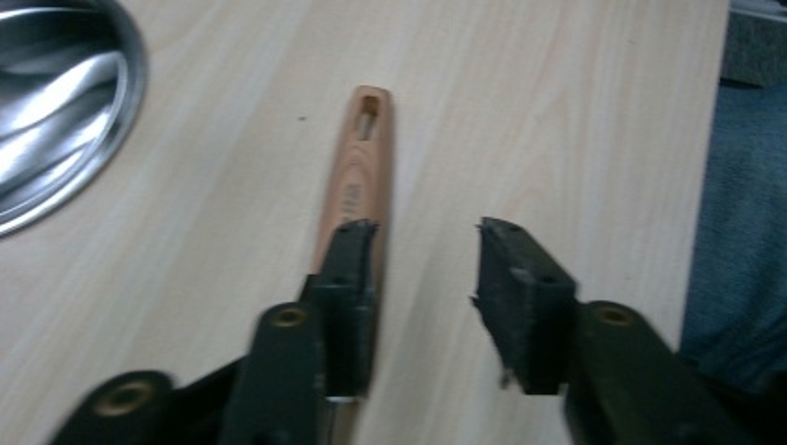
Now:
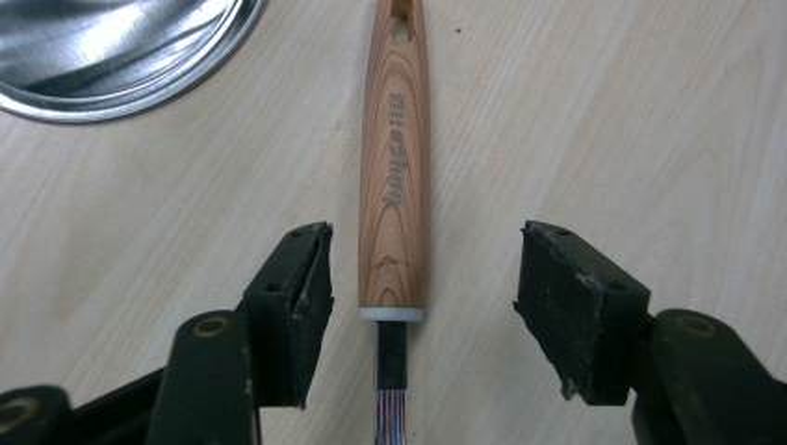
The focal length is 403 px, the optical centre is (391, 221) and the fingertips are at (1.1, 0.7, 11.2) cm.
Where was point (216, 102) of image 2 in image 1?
[89, 214]
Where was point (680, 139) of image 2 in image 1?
[505, 184]
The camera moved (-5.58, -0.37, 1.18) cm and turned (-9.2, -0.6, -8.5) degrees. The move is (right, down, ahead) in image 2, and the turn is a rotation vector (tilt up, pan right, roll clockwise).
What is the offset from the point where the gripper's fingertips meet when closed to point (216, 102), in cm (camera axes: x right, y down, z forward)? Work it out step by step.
Match in image 1: (89, 214)
Lens distortion: small
Without the rotation = (89, 214) rotated by (9.2, 0.6, 8.5) degrees = (97, 104)
Disparity in x = 97 - 216 = -119 px
Pixels from centre = 97 - 391 = -294 px
Depth = (focal length × move right - pixels from centre × move ahead) / disparity = (403 × (-5.58) - (-294) × 1.18) / (-119) = (-2248.74 - (-346.92)) / (-119) = -1901.82 / (-119) = 16.0 cm
Right of the camera = (x - centre x) × depth / focal length = (216 - 391) × 16.0 / 403 = -6.9 cm
Down from the camera = (y - centre y) × depth / focal length = (102 - 221) × 16.0 / 403 = -4.7 cm
From the fingertips = (right, down, depth) - fingertips = (-6.9, -4.7, 16.0) - (1.1, 0.7, 11.2) = (-8.0, -5.4, 4.8) cm
Is that point where the fingertips would close? no
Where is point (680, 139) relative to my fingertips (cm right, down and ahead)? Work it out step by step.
Match in image 1: (505, 184)
Lens distortion: small
Without the rotation = (505, 184) rotated by (9.2, 0.6, 8.5) degrees = (522, 136)
Disparity in x = 522 - 680 = -158 px
Pixels from centre = 522 - 391 = 131 px
Depth = (focal length × move right - pixels from centre × move ahead) / disparity = (403 × (-5.58) - 131 × 1.18) / (-158) = (-2248.74 - 154.58) / (-158) = -2403.32 / (-158) = 15.2 cm
Right of the camera = (x - centre x) × depth / focal length = (680 - 391) × 15.2 / 403 = 10.9 cm
Down from the camera = (y - centre y) × depth / focal length = (139 - 221) × 15.2 / 403 = -3.1 cm
From the fingertips = (right, down, depth) - fingertips = (10.9, -3.1, 15.2) - (1.1, 0.7, 11.2) = (9.8, -3.8, 4.0) cm
Is that point where the fingertips would close? no
